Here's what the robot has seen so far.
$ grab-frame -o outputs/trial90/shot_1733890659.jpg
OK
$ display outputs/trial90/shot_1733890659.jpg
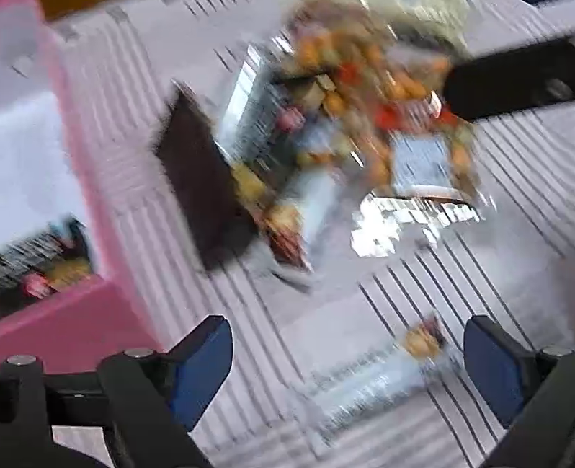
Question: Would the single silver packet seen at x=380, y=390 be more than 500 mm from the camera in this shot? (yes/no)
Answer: No.

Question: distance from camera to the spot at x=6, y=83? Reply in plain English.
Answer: It's 418 mm away.

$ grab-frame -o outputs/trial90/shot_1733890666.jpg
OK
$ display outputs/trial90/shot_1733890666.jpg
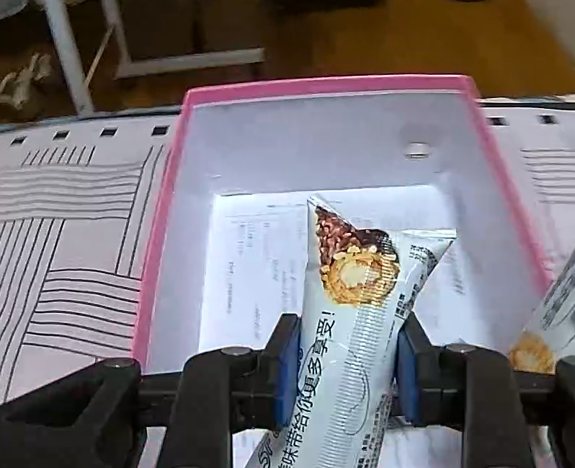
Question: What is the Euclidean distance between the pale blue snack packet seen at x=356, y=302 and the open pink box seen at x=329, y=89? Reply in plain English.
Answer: Estimated: 278 mm.

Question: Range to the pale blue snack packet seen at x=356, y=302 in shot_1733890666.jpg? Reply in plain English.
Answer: It's roughly 128 mm from the lens.

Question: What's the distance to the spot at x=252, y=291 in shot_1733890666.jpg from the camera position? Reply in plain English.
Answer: I'd estimate 391 mm.

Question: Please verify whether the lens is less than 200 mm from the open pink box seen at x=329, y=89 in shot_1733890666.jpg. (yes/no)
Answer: No.

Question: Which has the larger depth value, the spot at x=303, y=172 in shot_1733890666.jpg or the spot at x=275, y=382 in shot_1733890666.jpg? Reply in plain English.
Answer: The spot at x=303, y=172 in shot_1733890666.jpg, it's more distant.

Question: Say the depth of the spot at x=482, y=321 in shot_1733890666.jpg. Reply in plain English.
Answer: 353 mm.

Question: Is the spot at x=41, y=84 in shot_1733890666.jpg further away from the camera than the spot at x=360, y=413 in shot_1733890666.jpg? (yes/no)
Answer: Yes.

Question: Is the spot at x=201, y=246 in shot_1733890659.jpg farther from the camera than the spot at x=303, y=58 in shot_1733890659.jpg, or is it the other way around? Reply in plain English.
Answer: Looks like the spot at x=303, y=58 in shot_1733890659.jpg.

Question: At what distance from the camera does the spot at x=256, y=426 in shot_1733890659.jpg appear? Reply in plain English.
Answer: Approximately 295 mm.

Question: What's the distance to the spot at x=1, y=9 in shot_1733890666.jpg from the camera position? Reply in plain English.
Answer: 1317 mm, roughly.

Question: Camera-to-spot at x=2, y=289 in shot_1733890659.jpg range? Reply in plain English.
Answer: Estimated at 327 mm.

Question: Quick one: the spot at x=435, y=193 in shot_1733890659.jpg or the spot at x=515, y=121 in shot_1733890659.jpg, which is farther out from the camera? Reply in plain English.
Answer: The spot at x=515, y=121 in shot_1733890659.jpg is deeper.

